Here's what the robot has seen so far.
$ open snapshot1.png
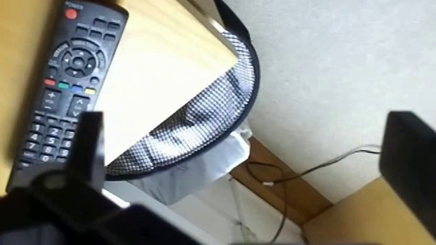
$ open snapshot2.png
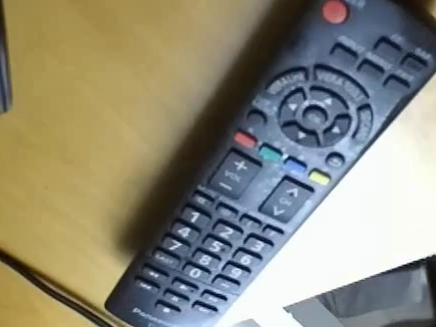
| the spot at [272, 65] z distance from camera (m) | 0.25 |
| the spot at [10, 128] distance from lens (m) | 0.32 |
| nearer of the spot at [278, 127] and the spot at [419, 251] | spot at [278, 127] |
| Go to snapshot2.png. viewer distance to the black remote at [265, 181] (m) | 0.28 |
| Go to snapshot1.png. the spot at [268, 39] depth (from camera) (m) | 1.31 |
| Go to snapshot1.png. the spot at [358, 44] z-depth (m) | 1.37 |
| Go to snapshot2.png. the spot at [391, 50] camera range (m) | 0.23 |
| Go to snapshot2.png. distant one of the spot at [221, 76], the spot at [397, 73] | spot at [221, 76] |
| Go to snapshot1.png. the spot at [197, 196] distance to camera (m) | 1.37 |
